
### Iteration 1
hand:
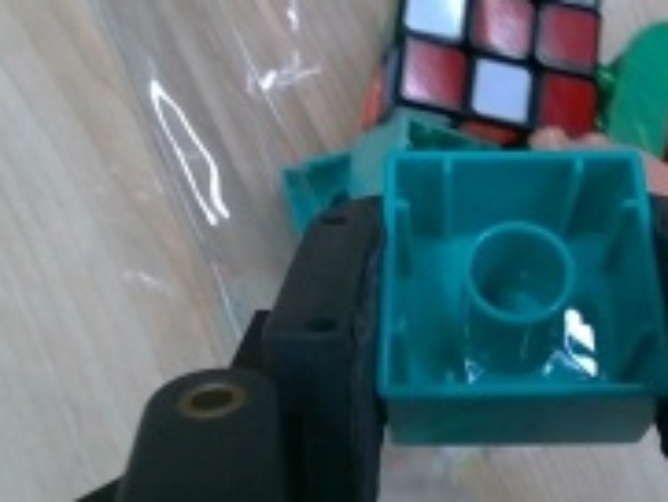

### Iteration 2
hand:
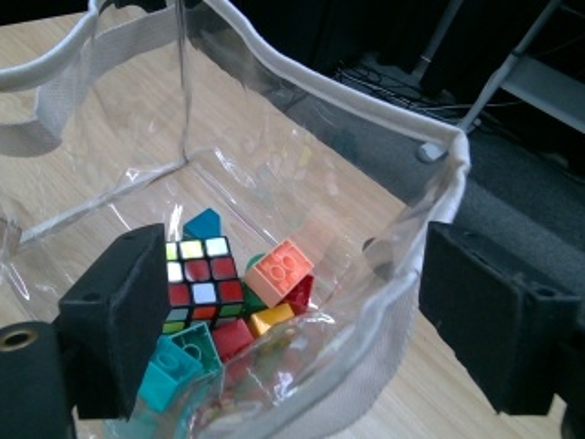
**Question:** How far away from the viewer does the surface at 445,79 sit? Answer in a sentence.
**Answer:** The depth at the surface at 445,79 is 196.0 cm.

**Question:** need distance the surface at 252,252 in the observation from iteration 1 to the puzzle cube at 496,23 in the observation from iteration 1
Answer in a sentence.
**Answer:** The Euclidean distance from the surface at 252,252 in the observation from iteration 1 to the puzzle cube at 496,23 in the observation from iteration 1 measures 10.2 cm.

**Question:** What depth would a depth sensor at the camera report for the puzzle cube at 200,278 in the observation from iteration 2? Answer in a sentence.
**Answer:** Seen from the camera, the puzzle cube at 200,278 in the observation from iteration 2 lies at a depth of 26.8 cm.

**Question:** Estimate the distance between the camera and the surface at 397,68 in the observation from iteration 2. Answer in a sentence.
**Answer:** As far as I can tell, the surface at 397,68 in the observation from iteration 2 is 209.8 cm from the camera.

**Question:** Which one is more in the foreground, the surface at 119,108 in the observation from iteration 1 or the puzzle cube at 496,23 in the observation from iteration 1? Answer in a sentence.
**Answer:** Of the puzzle cube at 496,23 in the observation from iteration 1 and the surface at 119,108 in the observation from iteration 1, the one nearer the lens is the puzzle cube at 496,23 in the observation from iteration 1.

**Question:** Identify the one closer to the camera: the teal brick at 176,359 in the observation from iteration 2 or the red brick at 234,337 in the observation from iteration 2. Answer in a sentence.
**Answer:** Comparing the teal brick at 176,359 in the observation from iteration 2 with the red brick at 234,337 in the observation from iteration 2, the nearer to the camera is the teal brick.

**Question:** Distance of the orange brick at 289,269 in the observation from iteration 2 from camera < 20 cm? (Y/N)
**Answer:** N

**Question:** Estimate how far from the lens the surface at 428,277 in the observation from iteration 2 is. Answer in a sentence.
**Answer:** As far as I can tell, the surface at 428,277 in the observation from iteration 2 is 9.5 cm from the camera.

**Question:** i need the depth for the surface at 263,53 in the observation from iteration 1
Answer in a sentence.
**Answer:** The camera sees the surface at 263,53 in the observation from iteration 1 at a depth of 25.9 cm.

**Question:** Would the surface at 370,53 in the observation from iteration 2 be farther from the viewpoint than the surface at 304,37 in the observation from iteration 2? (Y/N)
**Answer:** Y

